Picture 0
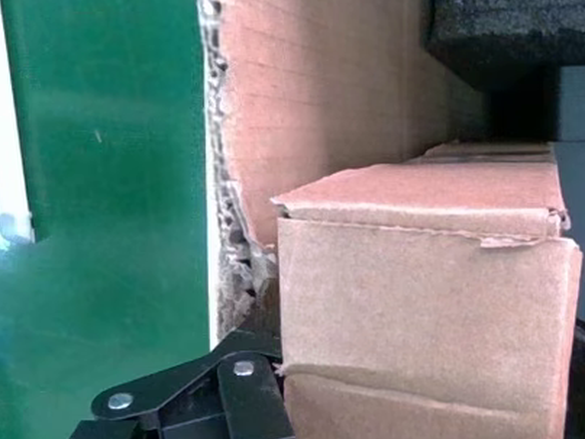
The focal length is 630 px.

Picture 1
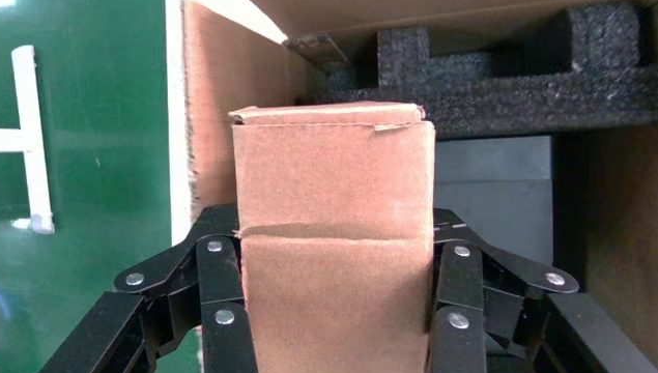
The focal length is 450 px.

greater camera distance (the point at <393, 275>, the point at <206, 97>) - The point at <206, 97>.
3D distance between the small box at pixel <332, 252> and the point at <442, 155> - 29.6 cm.
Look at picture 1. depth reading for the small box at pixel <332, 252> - 13.3 cm.
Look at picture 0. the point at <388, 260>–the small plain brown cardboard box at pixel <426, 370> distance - 2.4 cm.
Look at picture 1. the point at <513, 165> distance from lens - 39.7 cm.
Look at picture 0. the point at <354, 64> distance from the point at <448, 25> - 6.9 cm.
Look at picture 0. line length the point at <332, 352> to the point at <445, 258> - 3.2 cm.
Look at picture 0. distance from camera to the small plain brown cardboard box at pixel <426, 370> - 12.3 cm.
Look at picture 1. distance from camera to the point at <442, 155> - 40.8 cm.
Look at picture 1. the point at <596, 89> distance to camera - 30.7 cm.
